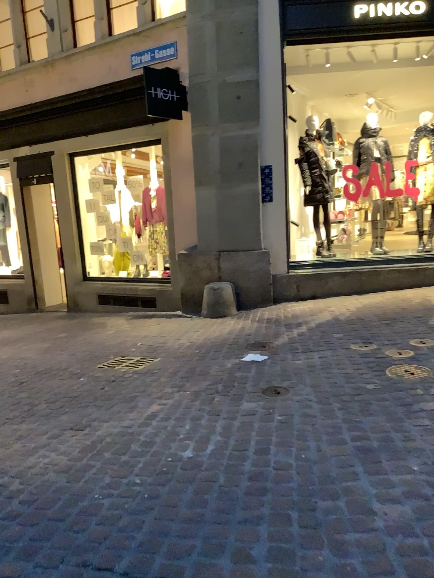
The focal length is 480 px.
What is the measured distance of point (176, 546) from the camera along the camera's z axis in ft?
5.63

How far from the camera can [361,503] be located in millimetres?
1860

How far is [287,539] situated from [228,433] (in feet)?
3.10

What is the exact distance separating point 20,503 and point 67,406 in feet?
3.97

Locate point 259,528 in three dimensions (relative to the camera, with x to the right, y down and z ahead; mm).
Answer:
(162, 909, 1773)

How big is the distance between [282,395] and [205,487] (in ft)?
3.74

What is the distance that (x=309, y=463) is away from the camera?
221 centimetres

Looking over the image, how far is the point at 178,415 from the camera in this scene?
2947mm

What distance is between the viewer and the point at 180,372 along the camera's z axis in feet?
12.5

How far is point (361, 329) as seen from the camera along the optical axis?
14.5ft

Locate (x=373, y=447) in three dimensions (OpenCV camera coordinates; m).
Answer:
(0.75, 0.79, 2.29)

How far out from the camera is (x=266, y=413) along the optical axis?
2846 millimetres

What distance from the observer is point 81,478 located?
226cm

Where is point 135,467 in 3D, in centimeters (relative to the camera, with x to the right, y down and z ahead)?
(-39, 89, 232)

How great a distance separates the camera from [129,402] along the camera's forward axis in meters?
3.27

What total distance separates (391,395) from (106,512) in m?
1.79
